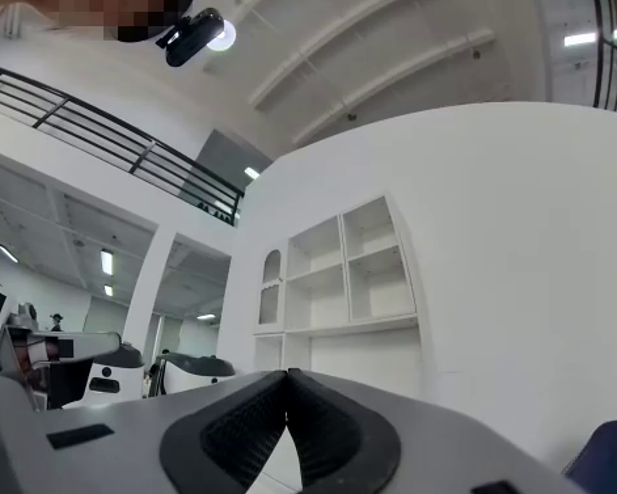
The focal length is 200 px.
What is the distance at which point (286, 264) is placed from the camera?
1.231m

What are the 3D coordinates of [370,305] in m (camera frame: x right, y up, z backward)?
(0.332, -0.308, -1.011)

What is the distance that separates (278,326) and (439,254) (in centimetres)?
93.0

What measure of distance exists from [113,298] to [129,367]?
5.871m

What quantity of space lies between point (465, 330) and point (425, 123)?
4.742ft

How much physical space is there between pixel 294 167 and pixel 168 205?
1510 millimetres

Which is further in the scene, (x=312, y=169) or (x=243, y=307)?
(x=312, y=169)

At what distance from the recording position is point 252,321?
61.78 inches

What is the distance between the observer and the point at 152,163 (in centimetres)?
201.1

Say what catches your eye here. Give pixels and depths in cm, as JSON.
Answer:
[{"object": "shelves", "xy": [346, 277], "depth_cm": 92.4}]

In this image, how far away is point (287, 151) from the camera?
185.27 inches

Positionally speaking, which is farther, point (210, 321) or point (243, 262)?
point (210, 321)

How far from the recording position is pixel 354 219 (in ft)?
3.774

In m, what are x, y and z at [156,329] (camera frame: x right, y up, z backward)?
(-4.819, -2.531, -4.892)

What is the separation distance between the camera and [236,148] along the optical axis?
3.770m

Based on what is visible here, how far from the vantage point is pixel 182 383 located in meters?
0.918

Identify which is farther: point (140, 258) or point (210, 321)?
point (210, 321)

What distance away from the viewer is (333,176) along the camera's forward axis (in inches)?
67.39
